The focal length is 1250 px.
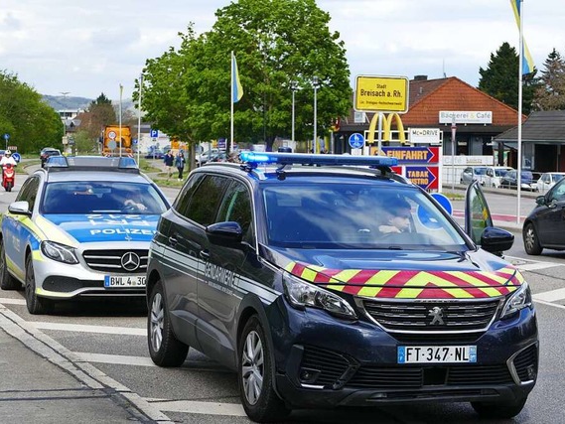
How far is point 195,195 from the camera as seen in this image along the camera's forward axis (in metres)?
9.74

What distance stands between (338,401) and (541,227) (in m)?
15.8

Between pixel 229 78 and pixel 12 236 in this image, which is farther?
pixel 229 78

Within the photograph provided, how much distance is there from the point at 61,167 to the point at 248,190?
7.44m

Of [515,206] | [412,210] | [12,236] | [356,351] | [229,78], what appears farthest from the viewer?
[229,78]

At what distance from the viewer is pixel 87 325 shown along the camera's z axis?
40.7 feet

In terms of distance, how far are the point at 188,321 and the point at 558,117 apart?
68.6 meters

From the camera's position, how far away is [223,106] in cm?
7550

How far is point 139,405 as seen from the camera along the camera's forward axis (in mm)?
7989

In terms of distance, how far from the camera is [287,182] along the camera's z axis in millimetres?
8500

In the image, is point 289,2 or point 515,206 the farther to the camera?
point 289,2

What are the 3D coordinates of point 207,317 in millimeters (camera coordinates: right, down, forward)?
(-517, 722, 8594)

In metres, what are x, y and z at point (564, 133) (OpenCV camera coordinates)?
(16.34, -4.54, 72.61)

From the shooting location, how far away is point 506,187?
232 ft

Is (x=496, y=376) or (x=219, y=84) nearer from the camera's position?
(x=496, y=376)

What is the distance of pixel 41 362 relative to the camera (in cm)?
978

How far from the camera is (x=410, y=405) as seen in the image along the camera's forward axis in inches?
328

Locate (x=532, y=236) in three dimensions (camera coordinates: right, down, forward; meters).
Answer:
(4.52, 0.45, 22.64)

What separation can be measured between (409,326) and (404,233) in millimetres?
1276

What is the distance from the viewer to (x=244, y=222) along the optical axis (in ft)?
27.3

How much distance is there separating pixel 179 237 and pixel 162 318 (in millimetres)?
738

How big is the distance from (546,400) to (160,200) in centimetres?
709

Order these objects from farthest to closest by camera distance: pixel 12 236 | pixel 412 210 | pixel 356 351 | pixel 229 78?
pixel 229 78 > pixel 12 236 > pixel 412 210 > pixel 356 351
